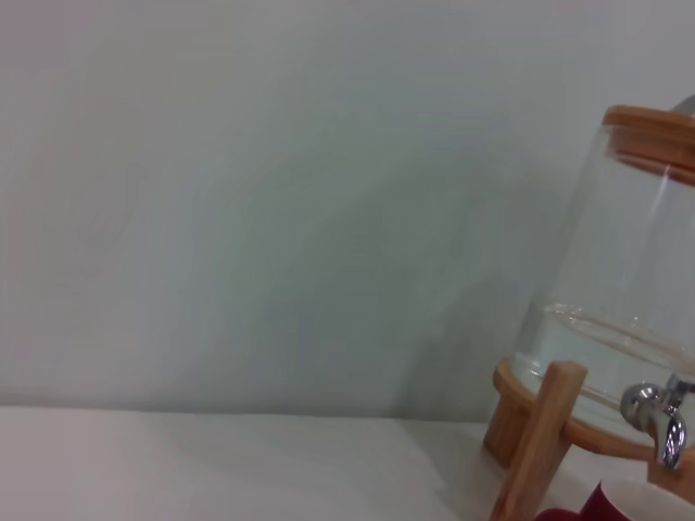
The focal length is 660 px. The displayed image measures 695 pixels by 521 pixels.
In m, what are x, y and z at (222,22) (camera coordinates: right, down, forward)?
(-0.078, -0.159, 0.439)

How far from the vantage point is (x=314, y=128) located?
0.496 metres

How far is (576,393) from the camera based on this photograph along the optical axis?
1.503 feet

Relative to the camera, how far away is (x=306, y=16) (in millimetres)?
462

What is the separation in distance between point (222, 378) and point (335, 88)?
24.7 cm

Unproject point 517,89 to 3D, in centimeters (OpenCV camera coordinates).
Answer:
(15.0, -14.8, 56.6)

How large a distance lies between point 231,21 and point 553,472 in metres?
0.387

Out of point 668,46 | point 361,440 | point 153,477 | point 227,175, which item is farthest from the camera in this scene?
point 668,46

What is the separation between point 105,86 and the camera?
423 millimetres

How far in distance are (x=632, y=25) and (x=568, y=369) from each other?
342 millimetres

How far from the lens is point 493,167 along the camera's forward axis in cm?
58.5

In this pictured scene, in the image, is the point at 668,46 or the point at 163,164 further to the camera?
the point at 668,46

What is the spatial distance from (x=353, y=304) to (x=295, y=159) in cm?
14.4

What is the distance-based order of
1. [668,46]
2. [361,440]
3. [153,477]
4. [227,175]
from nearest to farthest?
[153,477] < [227,175] < [361,440] < [668,46]

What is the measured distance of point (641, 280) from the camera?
52.5 centimetres

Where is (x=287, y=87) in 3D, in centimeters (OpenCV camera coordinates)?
(-3.8, -12.6, 47.4)

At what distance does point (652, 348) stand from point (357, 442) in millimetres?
241

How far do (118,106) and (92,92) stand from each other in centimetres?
1.7

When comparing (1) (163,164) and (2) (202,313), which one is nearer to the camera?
(1) (163,164)

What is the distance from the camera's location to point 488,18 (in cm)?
52.8

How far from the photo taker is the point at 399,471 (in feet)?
1.752

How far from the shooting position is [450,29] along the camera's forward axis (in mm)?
516

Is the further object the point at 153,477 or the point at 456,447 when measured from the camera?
the point at 456,447
